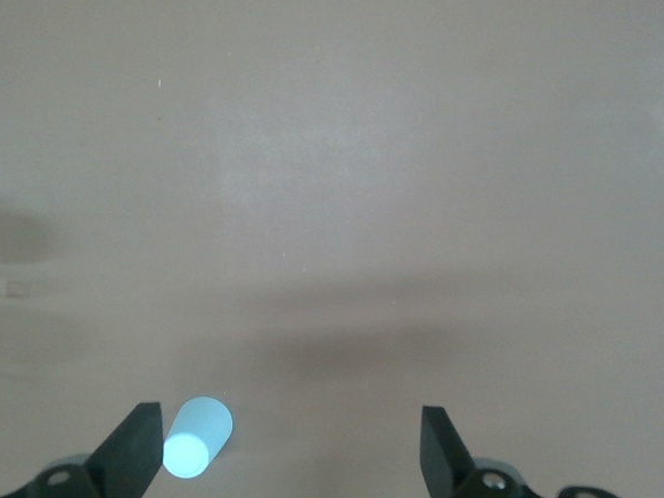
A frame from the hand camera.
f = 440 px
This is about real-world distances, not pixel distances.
Going straight from point x=393, y=189 to point x=290, y=55 covers 20.6 centimeters.
Along the camera's viewing axis, point x=290, y=55 is 53.7 centimeters out.
The z-distance from the camera to point x=501, y=246 is 56.2 centimeters.
Point x=107, y=45 and point x=141, y=119 are 9.7 centimeters apart.
Straight-line distance, point x=501, y=246 to point x=212, y=431: 42.7 centimeters.
The depth of point x=212, y=431 is 53.1 centimeters.
From where the picture was taken, point x=608, y=166 is about 55.3 centimeters away.
